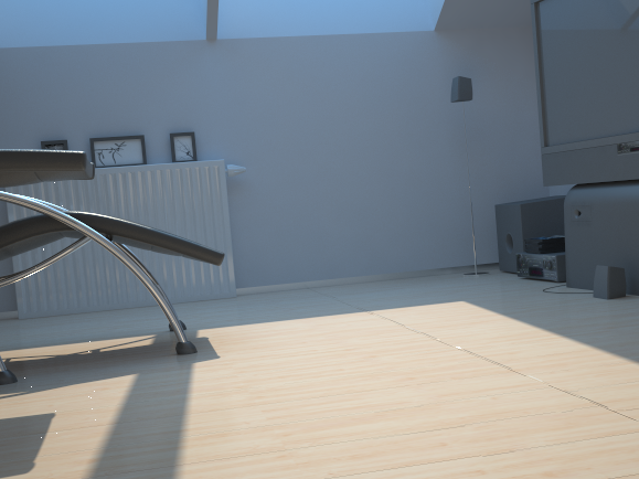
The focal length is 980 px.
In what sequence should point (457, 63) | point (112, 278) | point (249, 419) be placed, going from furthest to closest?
point (457, 63) > point (112, 278) > point (249, 419)

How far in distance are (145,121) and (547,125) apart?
231 cm

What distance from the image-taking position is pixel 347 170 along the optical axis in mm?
5932

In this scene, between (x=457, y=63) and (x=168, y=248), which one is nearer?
(x=168, y=248)

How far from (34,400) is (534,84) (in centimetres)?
417

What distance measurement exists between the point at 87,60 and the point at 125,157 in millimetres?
584

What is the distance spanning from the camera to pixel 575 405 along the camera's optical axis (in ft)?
7.12

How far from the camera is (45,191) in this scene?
5.50 metres

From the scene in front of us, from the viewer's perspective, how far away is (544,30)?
4783 millimetres

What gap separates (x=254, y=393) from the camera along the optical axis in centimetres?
268

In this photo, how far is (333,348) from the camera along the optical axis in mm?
3377

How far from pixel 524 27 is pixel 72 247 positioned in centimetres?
363

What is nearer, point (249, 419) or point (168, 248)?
point (249, 419)

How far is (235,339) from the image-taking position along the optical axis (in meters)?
3.84

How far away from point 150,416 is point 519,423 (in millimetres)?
957

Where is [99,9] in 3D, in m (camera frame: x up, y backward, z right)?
(1.33, -5.78, -1.27)

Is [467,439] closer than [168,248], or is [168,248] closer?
[467,439]

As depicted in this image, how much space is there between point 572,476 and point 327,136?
440cm

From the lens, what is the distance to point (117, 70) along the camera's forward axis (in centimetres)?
568

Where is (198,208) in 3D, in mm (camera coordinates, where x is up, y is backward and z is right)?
(179, -5650, -691)

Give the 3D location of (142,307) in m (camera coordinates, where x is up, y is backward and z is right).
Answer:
(-0.38, -5.59, -0.99)

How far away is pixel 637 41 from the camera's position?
4047 millimetres

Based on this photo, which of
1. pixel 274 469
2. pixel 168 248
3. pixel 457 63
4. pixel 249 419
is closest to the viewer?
pixel 274 469
